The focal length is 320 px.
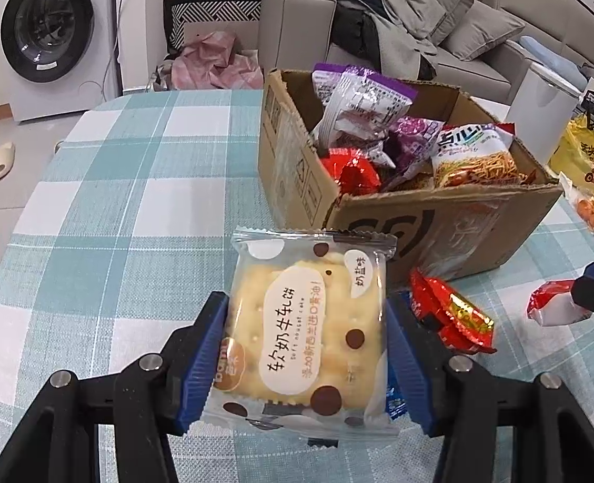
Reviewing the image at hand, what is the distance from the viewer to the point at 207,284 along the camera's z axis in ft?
0.910

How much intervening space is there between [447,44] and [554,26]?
1.631 meters

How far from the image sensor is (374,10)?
1304 mm

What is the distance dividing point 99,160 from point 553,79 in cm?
97.0

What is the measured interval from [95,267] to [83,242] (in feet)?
0.124

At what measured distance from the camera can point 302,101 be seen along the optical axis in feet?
1.039

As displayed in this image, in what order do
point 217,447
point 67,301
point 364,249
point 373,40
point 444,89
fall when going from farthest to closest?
point 373,40, point 444,89, point 67,301, point 217,447, point 364,249

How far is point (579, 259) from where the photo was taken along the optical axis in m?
0.355

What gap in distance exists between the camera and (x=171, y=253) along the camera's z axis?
0.957 ft

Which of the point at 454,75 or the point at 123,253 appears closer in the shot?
the point at 123,253

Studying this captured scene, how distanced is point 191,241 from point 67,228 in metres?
0.148

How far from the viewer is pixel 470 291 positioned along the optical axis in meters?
0.290

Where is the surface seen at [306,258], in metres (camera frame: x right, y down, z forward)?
(0.004, 0.006, 0.123)

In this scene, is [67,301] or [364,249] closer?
[364,249]

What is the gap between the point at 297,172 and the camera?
0.770 feet

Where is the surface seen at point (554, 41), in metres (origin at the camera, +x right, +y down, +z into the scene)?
(2.396, -1.797, 1.835)

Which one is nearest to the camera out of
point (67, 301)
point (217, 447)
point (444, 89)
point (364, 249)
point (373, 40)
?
point (364, 249)

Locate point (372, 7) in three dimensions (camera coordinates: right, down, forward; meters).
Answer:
(0.381, -1.184, 1.305)

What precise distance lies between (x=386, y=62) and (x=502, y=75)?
1.027 meters

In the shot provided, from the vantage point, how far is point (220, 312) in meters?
0.106

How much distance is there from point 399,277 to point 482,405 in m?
0.209

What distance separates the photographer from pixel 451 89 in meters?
0.336

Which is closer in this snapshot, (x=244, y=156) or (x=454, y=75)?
(x=244, y=156)
